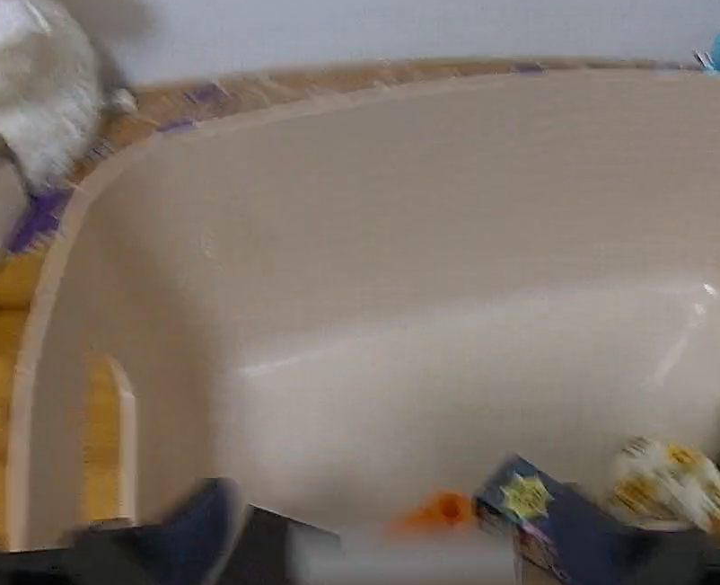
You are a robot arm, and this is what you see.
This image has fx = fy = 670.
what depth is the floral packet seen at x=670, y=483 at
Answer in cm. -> 20.3
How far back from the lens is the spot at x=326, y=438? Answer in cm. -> 27.0
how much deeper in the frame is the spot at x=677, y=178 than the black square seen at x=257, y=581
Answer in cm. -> 8.0
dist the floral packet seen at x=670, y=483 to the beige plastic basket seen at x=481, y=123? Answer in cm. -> 14.5
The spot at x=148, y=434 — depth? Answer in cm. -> 21.9
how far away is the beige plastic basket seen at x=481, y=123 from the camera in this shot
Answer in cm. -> 24.3
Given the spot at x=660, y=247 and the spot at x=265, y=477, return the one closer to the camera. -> spot at x=265, y=477
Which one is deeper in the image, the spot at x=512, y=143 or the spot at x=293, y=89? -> spot at x=293, y=89
